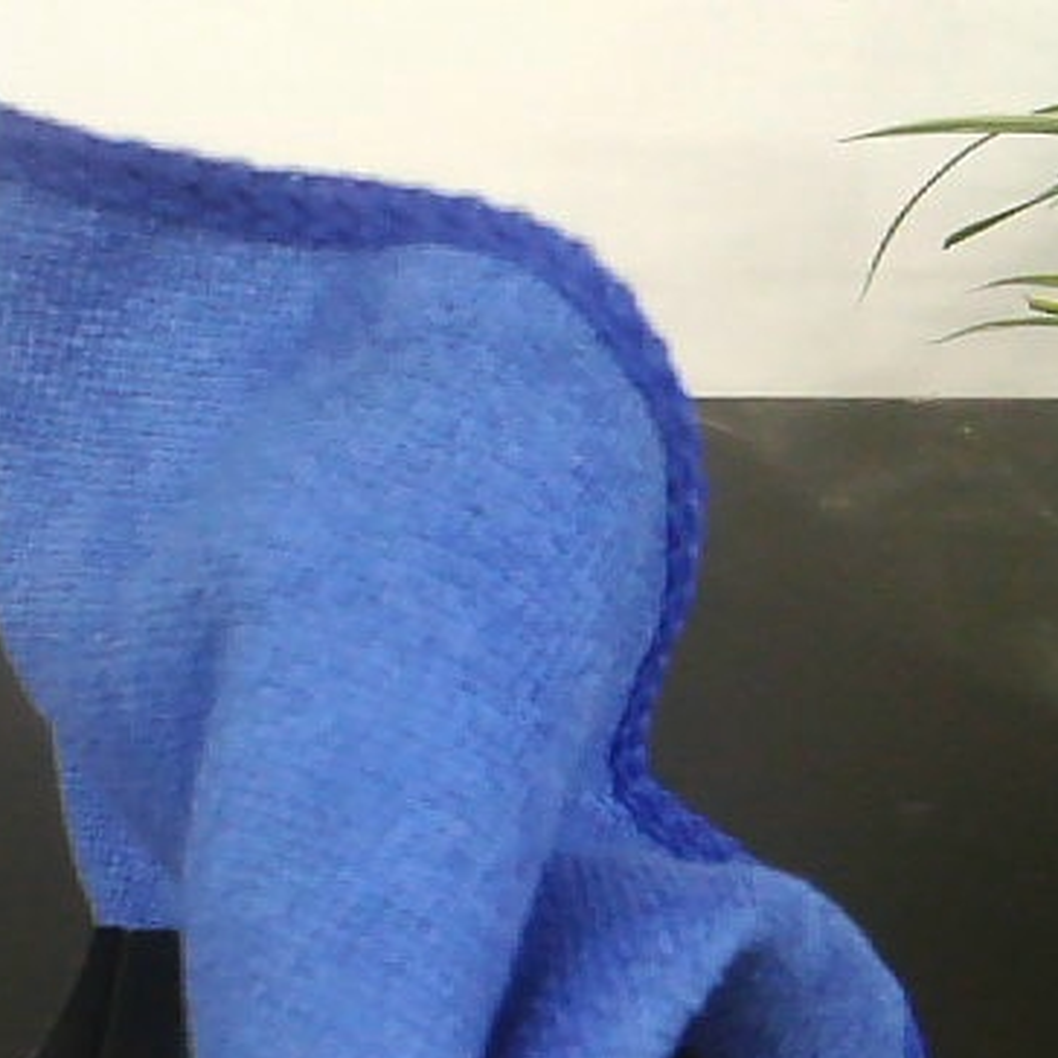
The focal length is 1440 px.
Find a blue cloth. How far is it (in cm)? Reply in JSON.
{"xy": [326, 457], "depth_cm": 9.9}
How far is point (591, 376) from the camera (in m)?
0.103
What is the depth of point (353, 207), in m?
0.104
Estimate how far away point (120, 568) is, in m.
0.112
